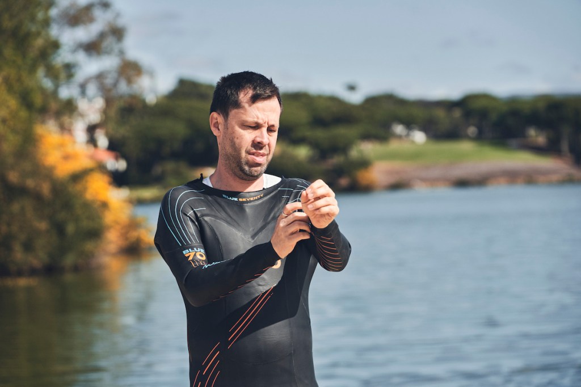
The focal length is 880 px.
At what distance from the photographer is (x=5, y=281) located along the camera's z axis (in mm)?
28219

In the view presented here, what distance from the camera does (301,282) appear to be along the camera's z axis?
3885 mm

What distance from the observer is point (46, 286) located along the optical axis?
88.1ft

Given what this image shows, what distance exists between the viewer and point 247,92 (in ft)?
12.3

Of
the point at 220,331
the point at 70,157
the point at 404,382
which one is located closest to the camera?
the point at 220,331

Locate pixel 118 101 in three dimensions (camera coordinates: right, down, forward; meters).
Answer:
(-9.19, -4.92, 47.19)

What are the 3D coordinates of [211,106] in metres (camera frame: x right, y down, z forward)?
(-0.34, -0.38, 3.83)

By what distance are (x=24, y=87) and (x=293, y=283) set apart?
27952 millimetres

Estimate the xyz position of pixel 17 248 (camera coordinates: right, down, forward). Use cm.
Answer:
(-860, 175, 2791)

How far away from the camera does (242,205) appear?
3.90 m

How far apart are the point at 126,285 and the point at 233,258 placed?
77.8 ft

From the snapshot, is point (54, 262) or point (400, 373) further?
point (54, 262)

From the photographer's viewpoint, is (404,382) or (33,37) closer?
(404,382)

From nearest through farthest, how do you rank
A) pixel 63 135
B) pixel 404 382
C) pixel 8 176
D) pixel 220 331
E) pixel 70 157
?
pixel 220 331
pixel 404 382
pixel 8 176
pixel 70 157
pixel 63 135

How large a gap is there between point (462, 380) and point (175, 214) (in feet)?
32.3

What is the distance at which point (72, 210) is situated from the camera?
97.7 feet

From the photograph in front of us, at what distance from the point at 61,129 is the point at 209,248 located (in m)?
44.2

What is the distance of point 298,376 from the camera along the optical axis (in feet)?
12.4

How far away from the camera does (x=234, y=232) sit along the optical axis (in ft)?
12.6

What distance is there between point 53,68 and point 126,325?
74.0 ft

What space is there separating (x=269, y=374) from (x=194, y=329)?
388 mm

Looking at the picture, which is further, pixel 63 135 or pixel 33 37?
pixel 63 135

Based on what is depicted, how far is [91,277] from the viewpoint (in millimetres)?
29641
